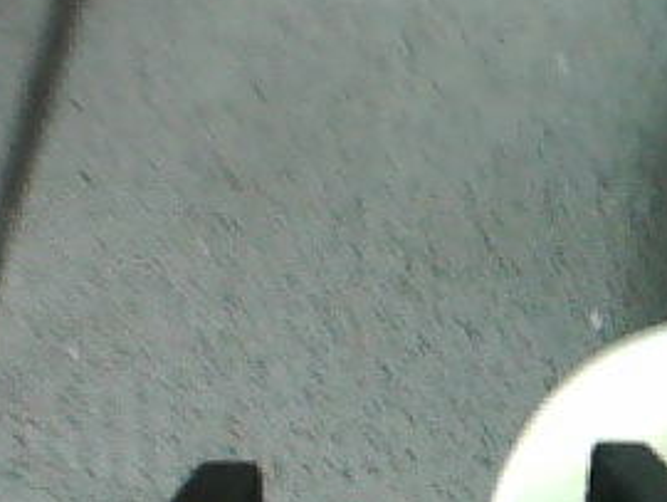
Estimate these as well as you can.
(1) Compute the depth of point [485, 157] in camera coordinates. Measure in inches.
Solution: 14.5 inches
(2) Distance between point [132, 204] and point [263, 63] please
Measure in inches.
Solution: 2.5 inches
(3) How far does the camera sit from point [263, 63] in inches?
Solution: 16.0 inches
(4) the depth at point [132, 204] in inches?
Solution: 15.9 inches
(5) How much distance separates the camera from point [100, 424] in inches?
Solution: 15.0 inches
